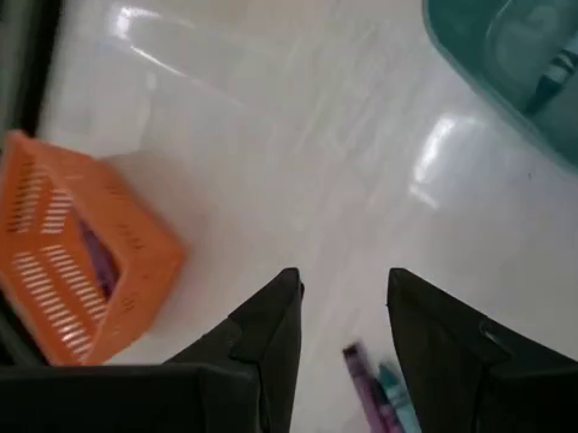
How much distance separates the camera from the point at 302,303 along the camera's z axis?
8.88 inches

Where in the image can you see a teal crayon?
(399, 395)

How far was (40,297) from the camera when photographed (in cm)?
29.7

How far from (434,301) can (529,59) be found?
0.131 metres

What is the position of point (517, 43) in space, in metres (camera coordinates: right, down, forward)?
(0.096, -0.073, 0.159)

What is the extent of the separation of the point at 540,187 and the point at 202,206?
195mm

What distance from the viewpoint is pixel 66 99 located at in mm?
345

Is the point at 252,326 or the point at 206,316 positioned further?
the point at 206,316

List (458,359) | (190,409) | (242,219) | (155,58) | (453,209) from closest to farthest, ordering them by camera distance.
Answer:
(190,409) < (458,359) < (453,209) < (242,219) < (155,58)

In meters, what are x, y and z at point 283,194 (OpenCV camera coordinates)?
(-0.003, -0.013, 0.229)

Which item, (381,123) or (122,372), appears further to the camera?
(381,123)

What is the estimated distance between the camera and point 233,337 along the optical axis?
68mm

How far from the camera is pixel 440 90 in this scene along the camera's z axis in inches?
6.99

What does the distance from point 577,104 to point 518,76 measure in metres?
0.026

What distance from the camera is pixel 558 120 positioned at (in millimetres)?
152

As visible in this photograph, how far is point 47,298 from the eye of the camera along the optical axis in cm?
29.8

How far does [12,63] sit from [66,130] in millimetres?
79

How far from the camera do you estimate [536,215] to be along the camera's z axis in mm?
159
